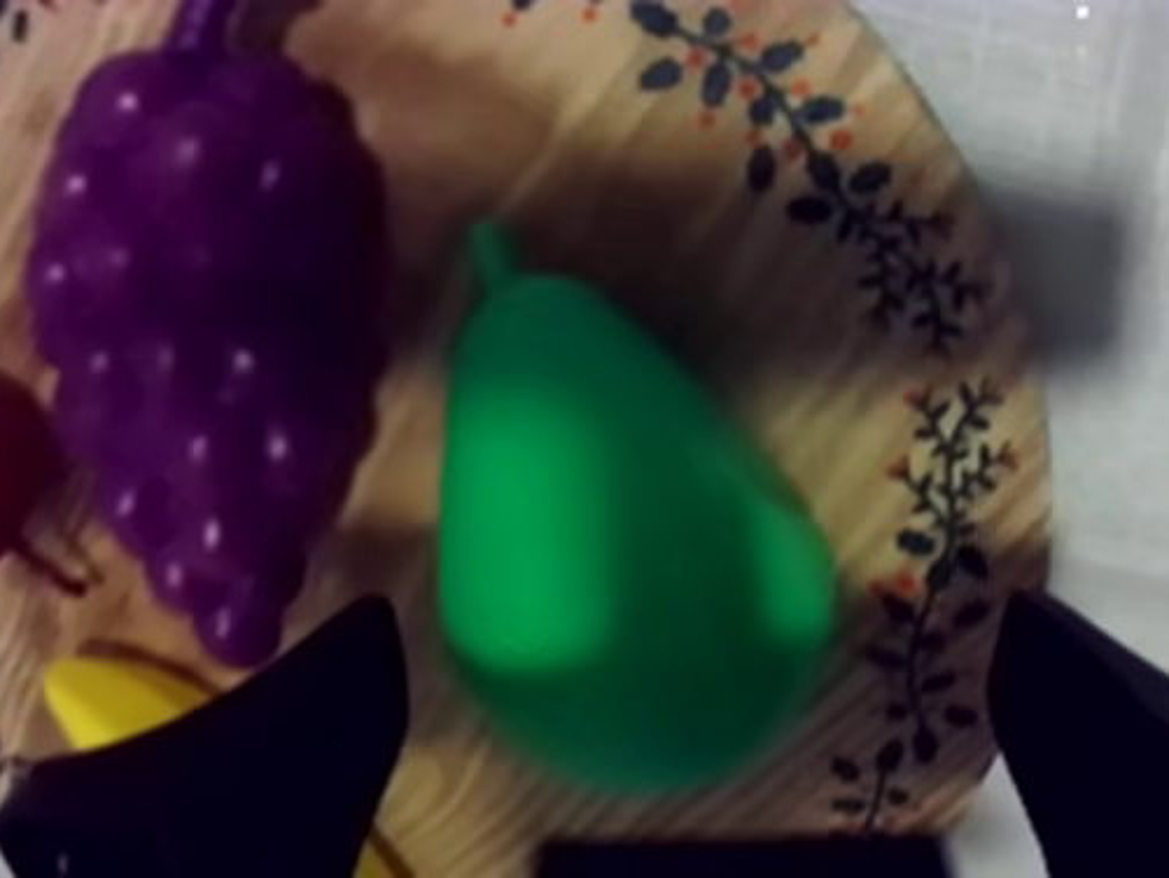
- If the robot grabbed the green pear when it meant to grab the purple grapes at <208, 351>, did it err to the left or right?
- Right
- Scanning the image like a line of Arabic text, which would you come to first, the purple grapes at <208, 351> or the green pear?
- The green pear
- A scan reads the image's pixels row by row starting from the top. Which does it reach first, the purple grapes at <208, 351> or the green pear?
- The purple grapes
